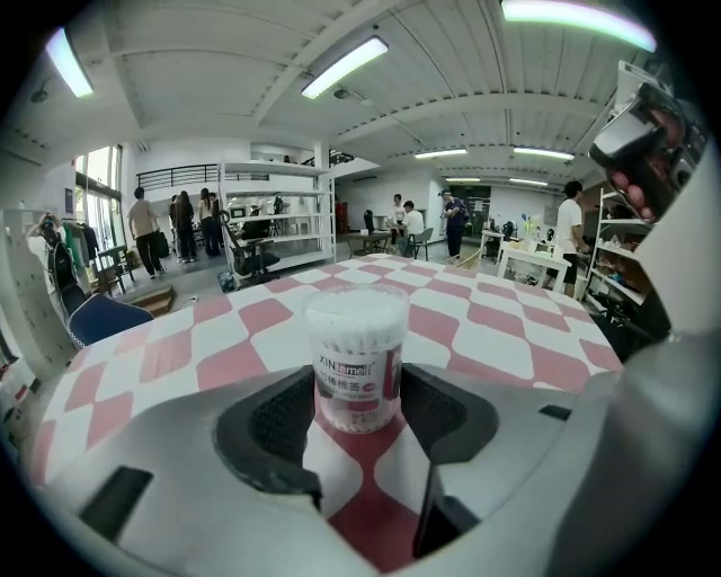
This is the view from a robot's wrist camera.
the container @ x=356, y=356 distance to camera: 2.8 in
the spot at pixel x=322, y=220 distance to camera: 140.7 in
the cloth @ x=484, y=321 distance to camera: 8.0 in
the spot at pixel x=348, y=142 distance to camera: 132.2 in
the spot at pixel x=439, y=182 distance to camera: 206.2 in
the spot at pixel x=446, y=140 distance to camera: 119.2 in
